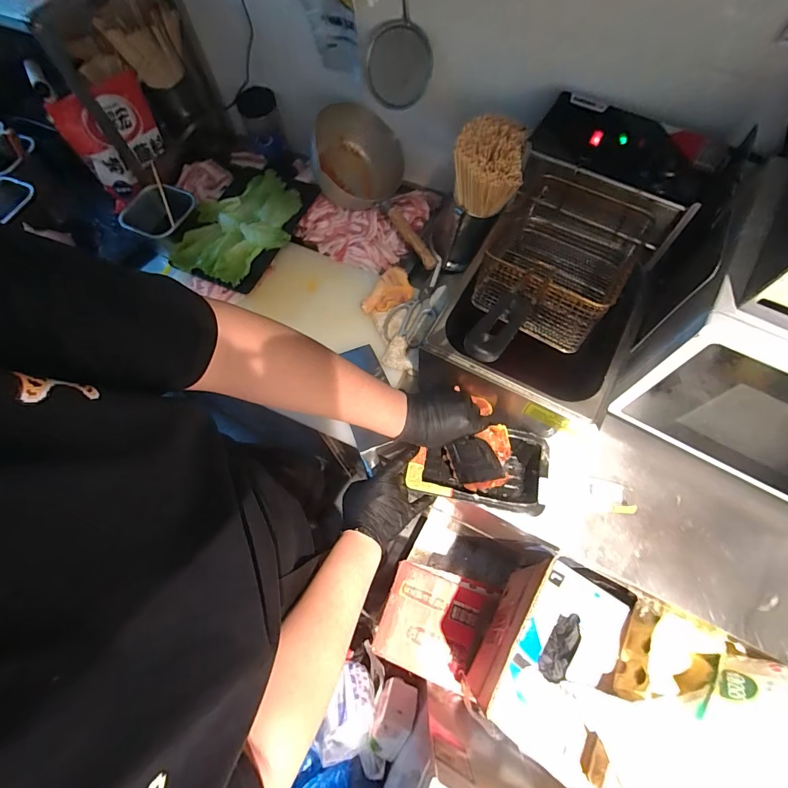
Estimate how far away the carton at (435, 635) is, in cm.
92.3
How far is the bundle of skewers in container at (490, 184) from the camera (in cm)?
70.6
